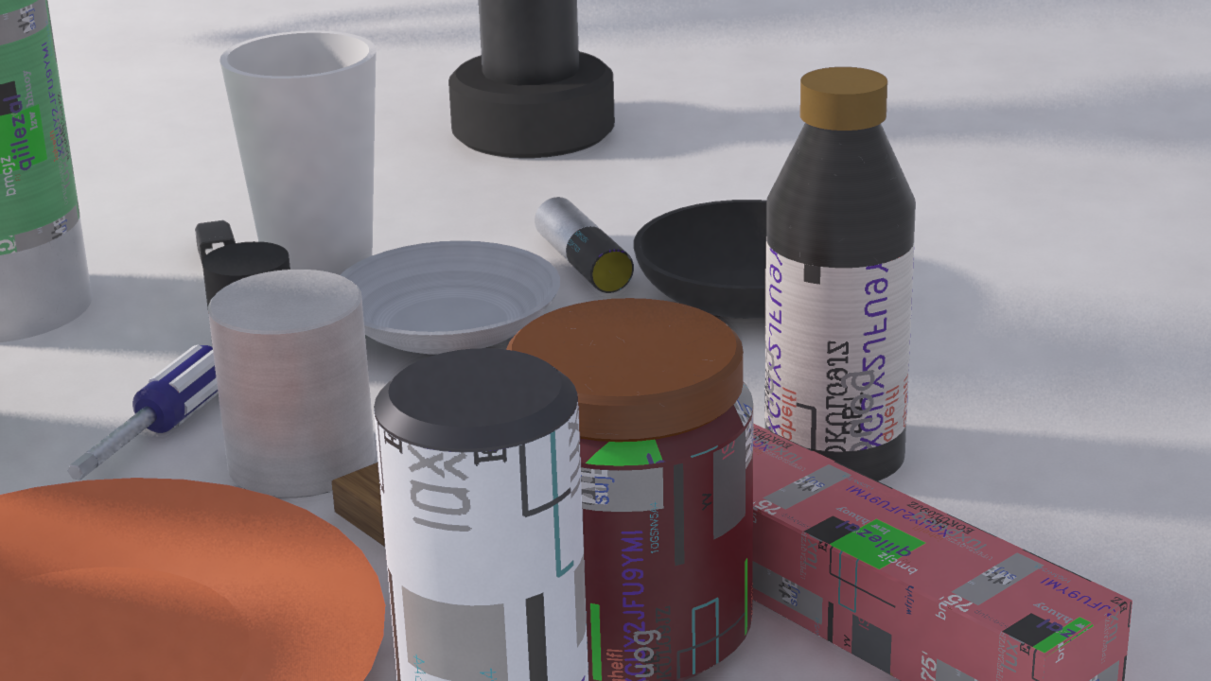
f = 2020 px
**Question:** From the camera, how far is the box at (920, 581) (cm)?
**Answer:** About 61.5 cm

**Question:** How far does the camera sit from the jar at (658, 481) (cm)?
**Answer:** About 59.2 cm

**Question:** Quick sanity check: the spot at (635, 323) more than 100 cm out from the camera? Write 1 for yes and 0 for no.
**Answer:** 0

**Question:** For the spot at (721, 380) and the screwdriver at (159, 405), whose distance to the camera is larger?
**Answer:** The screwdriver at (159, 405)

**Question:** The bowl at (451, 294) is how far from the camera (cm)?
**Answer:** About 89.2 cm

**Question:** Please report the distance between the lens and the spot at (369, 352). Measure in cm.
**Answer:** About 85.2 cm

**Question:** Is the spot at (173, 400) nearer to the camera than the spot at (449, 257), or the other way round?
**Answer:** The spot at (173, 400)

